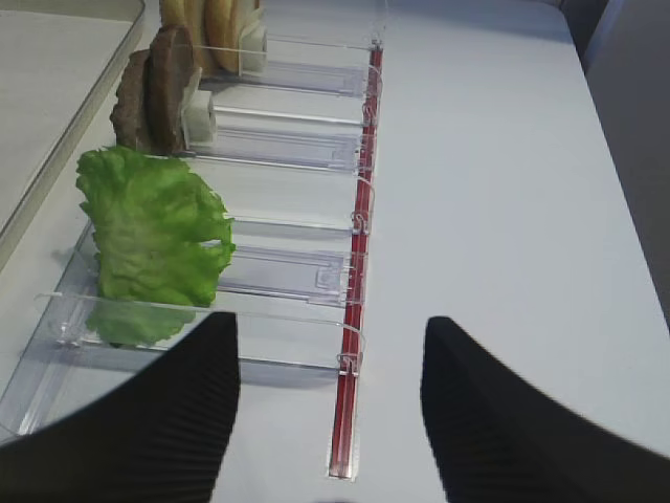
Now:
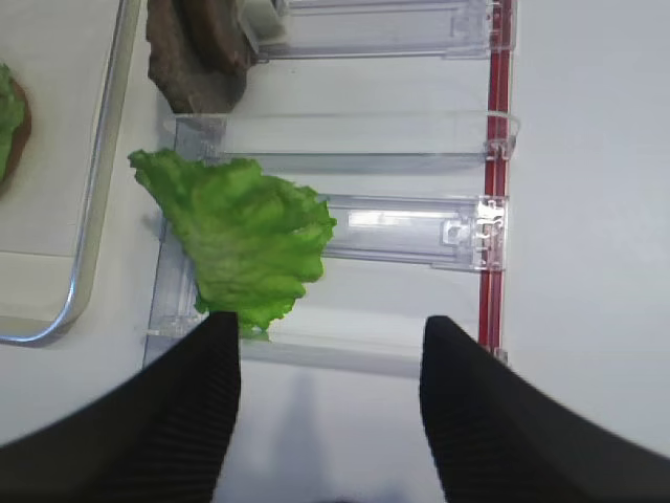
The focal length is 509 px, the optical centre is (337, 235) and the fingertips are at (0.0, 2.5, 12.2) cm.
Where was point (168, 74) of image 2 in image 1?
[125, 117]
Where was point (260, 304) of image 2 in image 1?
[152, 318]
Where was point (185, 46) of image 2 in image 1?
[142, 108]
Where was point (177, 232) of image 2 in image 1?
[103, 221]
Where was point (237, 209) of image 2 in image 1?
[161, 201]
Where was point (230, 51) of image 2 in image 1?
[173, 127]
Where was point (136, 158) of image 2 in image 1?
[88, 157]
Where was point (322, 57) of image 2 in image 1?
[236, 161]
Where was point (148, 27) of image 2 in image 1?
[119, 88]
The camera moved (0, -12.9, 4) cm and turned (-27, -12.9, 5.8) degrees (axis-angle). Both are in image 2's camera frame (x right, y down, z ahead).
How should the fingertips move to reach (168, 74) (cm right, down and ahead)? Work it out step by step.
Same point in image 1: (125, 117)
Lens distortion: small
With the camera's turn undone = (125, 117) rotated by (27, 12.9, -5.8) degrees = (191, -146)
Disparity in y = -146 - 74 = -220 px
Pixels from centre = -146 - 235 = -381 px
Depth = (focal length * move down - pixels from centre * move ahead) / disparity = (509 * (-12.9) - (-381) * 4) / (-220) = (-6566.1 - (-1524)) / (-220) = -5042.1 / (-220) = 22.9 cm
Right of the camera = (x - centre x) * depth / focal length = (168 - 337) * 22.9 / 509 = -7.6 cm
Down from the camera = (y - centre y) * depth / focal length = (74 - 235) * 22.9 / 509 = -7.2 cm
Offset = (right, down, depth) - fingertips = (-7.6, -7.2, 22.9) - (0.0, 2.5, 12.2) = (-7.6, -9.7, 10.7) cm
Would closing now pinch that exact spot? no
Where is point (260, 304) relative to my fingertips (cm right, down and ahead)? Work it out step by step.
Same point in image 1: (152, 318)
Lens distortion: small
With the camera's turn undone = (152, 318) rotated by (27, 12.9, -5.8) degrees = (269, 86)
Disparity in y = 86 - 304 = -218 px
Pixels from centre = 86 - 235 = -149 px
Depth = (focal length * move down - pixels from centre * move ahead) / disparity = (509 * (-12.9) - (-149) * 4) / (-218) = (-6566.1 - (-596)) / (-218) = -5970.1 / (-218) = 27.4 cm
Right of the camera = (x - centre x) * depth / focal length = (260 - 337) * 27.4 / 509 = -4.1 cm
Down from the camera = (y - centre y) * depth / focal length = (304 - 235) * 27.4 / 509 = 3.7 cm
Offset = (right, down, depth) - fingertips = (-4.1, 3.7, 27.4) - (0.0, 2.5, 12.2) = (-4.1, 1.2, 15.2) cm
Would closing now pinch that exact spot? no
